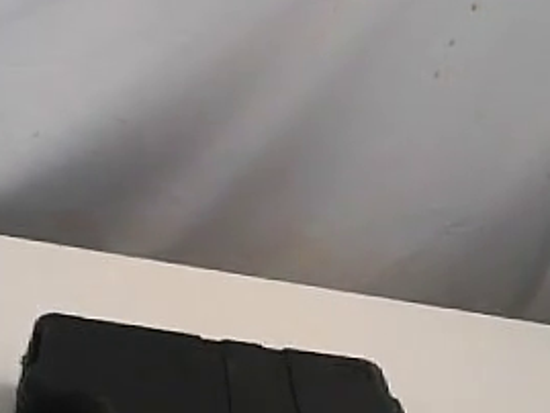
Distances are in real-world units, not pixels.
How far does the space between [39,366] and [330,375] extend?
17.1cm

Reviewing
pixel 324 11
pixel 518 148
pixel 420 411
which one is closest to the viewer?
pixel 420 411

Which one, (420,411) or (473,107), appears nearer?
(420,411)

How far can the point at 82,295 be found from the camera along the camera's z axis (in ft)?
2.36

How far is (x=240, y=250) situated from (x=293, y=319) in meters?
0.28

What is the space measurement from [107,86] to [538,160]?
1.385ft

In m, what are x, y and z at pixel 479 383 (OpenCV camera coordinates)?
(0.145, 0.127, 0.737)

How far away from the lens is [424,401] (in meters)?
0.70

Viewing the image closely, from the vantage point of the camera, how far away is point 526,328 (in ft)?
2.71

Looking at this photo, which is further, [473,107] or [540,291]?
[540,291]

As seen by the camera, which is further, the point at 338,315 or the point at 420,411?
the point at 338,315

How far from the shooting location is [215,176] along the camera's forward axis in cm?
98.0

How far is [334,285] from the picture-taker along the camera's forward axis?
105.8 centimetres

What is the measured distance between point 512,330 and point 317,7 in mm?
334

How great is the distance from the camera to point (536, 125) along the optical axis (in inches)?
39.37

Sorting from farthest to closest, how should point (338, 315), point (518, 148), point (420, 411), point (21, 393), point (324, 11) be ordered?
point (518, 148)
point (324, 11)
point (338, 315)
point (420, 411)
point (21, 393)

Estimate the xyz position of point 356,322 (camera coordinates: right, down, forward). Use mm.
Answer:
(62, 88, 776)

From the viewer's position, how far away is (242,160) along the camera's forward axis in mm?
975

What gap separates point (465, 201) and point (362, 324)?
0.958 feet

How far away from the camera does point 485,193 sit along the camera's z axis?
40.24 inches

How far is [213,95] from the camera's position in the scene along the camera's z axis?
0.94 meters

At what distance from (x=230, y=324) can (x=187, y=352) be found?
15.2 centimetres

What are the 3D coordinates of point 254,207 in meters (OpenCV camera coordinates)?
(-0.021, 0.001, 1.008)
